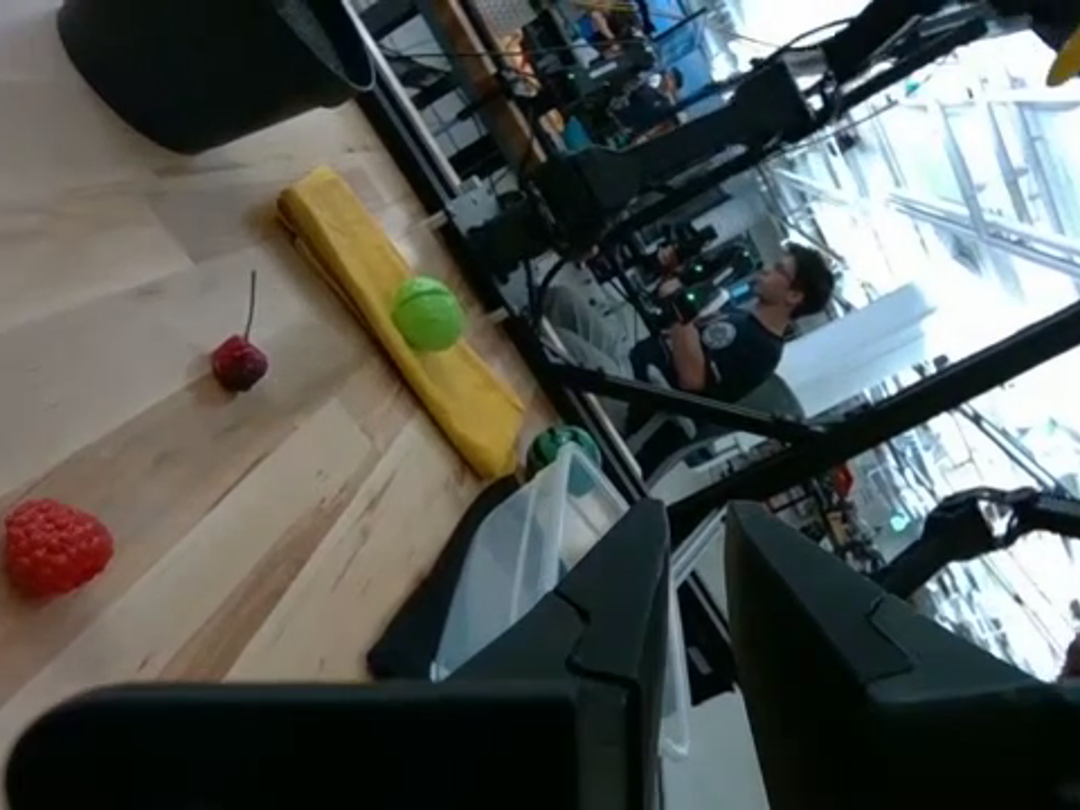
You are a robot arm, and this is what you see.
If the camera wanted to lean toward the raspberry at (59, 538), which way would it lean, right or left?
Left.
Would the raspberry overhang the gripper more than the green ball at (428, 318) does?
No.
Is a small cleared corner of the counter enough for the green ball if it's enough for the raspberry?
No.
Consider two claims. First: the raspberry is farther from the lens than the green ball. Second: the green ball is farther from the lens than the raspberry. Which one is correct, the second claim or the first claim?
The second claim.
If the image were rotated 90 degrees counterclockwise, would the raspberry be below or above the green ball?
Below.
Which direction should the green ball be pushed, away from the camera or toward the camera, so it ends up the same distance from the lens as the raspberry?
Toward the camera.
